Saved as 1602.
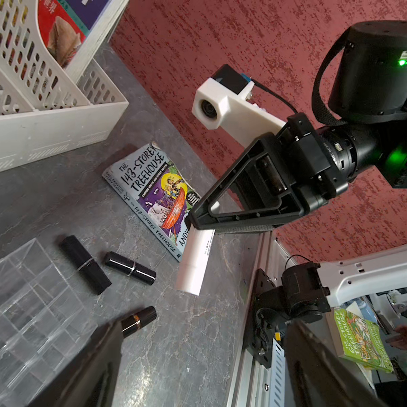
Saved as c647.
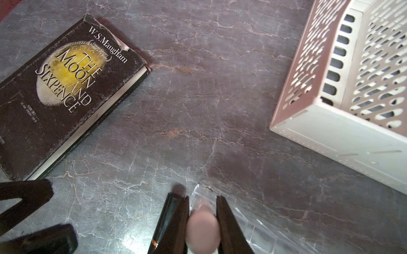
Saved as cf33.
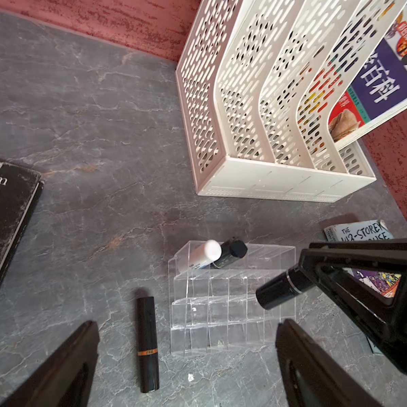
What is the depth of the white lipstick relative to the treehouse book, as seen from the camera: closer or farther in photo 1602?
Closer

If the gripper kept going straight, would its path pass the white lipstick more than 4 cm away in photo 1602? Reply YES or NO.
NO

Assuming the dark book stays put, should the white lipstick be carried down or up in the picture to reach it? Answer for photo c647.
Up

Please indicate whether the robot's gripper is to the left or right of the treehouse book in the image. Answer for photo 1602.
Right

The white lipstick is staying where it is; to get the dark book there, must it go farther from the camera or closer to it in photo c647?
Closer

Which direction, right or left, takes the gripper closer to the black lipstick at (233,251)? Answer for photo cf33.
Right

